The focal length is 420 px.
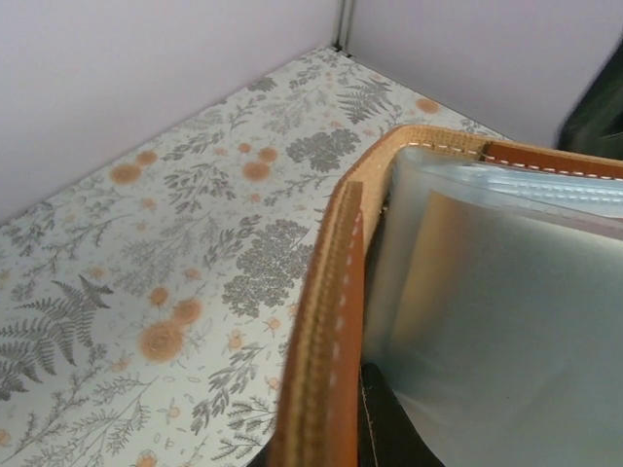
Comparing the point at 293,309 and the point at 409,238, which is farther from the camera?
the point at 293,309

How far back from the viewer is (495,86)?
0.770 metres

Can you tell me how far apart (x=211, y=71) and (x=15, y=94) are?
287 mm

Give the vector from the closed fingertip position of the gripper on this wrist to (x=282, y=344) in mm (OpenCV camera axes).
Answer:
(-39, 89, 373)

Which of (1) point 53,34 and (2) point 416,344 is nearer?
(2) point 416,344

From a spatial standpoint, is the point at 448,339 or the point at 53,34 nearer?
the point at 448,339

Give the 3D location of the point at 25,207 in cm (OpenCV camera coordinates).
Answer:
(-36.3, -3.3, 55.7)

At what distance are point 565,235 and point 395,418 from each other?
3.9 cm

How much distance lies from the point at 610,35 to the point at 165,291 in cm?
74.5

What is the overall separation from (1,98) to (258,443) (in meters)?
0.444

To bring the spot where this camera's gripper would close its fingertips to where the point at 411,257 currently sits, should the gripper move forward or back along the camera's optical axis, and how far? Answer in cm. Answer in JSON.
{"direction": "back", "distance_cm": 1.9}

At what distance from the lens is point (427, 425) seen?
92 millimetres

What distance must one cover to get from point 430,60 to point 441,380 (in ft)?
2.792

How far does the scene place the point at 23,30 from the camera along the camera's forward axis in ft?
1.456

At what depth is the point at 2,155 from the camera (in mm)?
497

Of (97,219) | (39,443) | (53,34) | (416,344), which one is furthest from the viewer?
(97,219)

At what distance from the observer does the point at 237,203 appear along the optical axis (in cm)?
59.0

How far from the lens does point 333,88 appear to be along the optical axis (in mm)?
784

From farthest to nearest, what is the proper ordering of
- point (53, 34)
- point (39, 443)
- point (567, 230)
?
point (53, 34) → point (39, 443) → point (567, 230)

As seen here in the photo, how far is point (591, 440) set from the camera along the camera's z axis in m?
0.081

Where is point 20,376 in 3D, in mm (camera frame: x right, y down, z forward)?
(-284, 139, 428)

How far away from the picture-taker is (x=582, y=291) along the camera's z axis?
0.067 meters

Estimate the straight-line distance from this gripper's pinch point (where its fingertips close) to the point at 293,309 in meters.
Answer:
0.406

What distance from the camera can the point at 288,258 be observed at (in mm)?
540

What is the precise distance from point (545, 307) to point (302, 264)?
0.469 meters

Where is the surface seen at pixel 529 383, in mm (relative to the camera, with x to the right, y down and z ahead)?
(43, 30, 80)

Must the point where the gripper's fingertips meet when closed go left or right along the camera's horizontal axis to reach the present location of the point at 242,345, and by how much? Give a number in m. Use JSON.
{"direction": "left", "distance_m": 0.082}
